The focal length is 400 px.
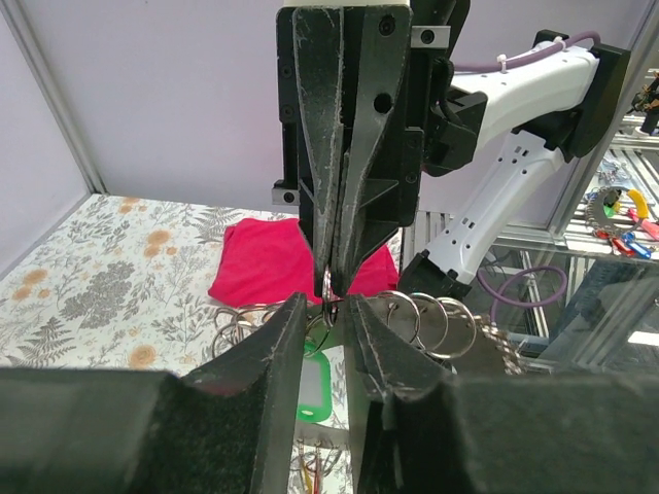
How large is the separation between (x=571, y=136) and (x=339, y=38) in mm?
391

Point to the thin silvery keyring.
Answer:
(330, 306)

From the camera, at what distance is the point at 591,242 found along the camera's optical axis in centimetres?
78.5

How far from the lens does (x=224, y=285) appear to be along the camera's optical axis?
665mm

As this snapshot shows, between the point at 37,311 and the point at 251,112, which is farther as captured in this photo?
the point at 251,112

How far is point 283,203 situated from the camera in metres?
0.222

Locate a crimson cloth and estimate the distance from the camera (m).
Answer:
(278, 262), 0.717 m

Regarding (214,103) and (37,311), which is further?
(214,103)

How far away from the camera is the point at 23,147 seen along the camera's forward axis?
760 millimetres

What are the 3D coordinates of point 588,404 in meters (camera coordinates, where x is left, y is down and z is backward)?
(-0.021, 0.012, -0.032)

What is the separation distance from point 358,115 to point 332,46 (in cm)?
3.2

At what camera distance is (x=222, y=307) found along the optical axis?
25.97 inches

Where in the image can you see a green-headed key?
[309,386]

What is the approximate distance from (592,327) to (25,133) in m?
1.392

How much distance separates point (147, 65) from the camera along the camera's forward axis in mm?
739

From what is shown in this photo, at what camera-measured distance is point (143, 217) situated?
0.844 metres

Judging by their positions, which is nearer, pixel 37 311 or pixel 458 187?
pixel 37 311

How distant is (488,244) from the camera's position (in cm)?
50.1

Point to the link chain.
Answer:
[445, 317]

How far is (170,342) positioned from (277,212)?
0.386 metres

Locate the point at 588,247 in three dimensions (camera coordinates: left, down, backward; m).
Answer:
(-0.502, -0.010, -0.776)
